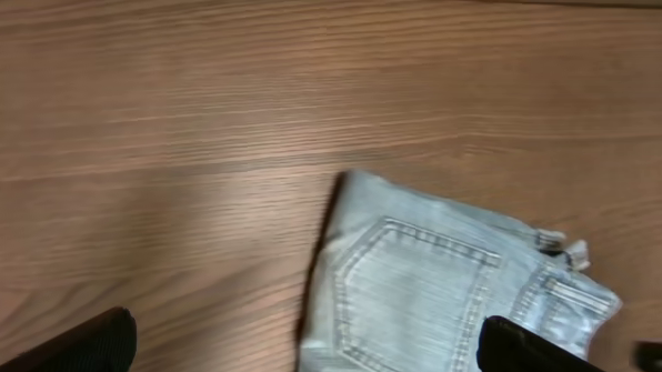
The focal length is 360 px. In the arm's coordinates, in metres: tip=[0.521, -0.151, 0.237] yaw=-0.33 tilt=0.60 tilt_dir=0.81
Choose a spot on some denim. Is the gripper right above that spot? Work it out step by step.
Denim: pixel (433, 264)
Where the gripper would land: (236, 259)
Gap right in the image ≈ 0.167 m
Gap up in the image ≈ -0.003 m
Image right, in the arm's axes = (cos(yaw), sin(yaw)) = (cos(-0.33), sin(-0.33)) = (0.946, -0.324)
Image up, in the arm's axes = (-sin(yaw), cos(yaw)) = (0.324, 0.946)
Move = gap right × image right + gap up × image up = 0.167 × (0.946, -0.324) + (-0.003) × (0.324, 0.946) = (0.157, -0.057) m
Goal = tip + move = (0.521, -0.151) + (0.157, -0.057) = (0.678, -0.208) m
Distance to move = √(0.157² + (-0.057)²) = 0.167 m
Lined up (within 0.02 m)? 0.167 ≥ 0.02, so no
